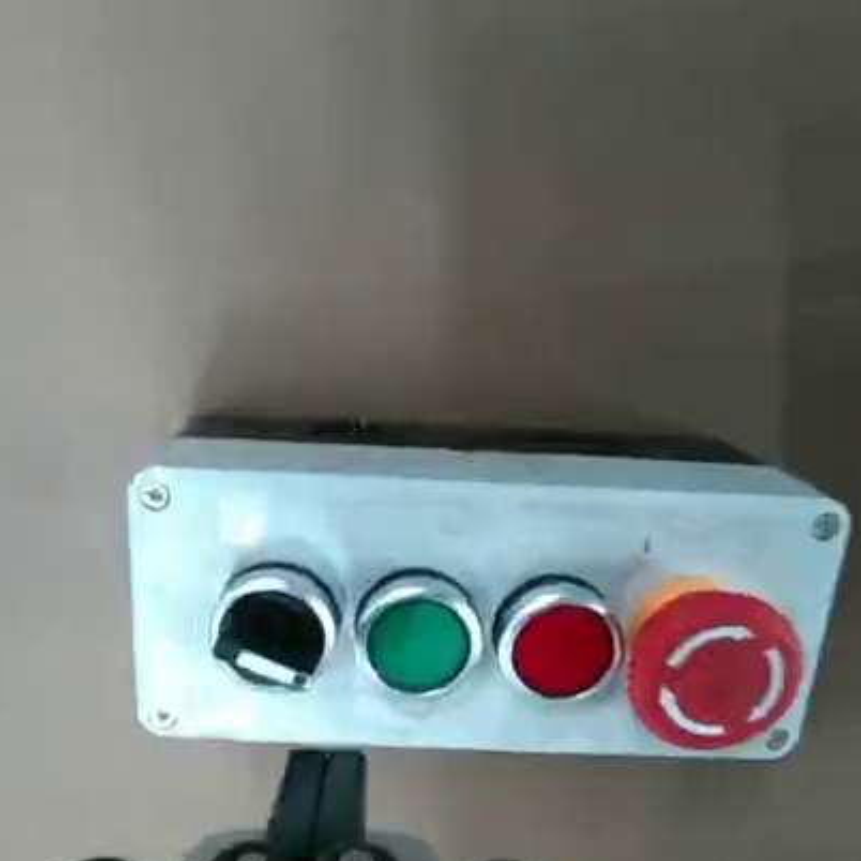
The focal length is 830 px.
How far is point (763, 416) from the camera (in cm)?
25.3
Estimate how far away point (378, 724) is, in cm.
20.5
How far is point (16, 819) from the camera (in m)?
0.293
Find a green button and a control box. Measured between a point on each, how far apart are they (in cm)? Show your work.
Green button: at (416, 641), depth ~ 19.1 cm
Control box: at (350, 587), depth ~ 19.6 cm
Gap across the image ~ 1.9 cm
Depth gap = 19.6 - 19.1 = 0.5 cm
Straight-line distance = sqrt(gap across the image**2 + depth gap**2) = sqrt(1.9**2 + 0.5**2) = 2.0 cm
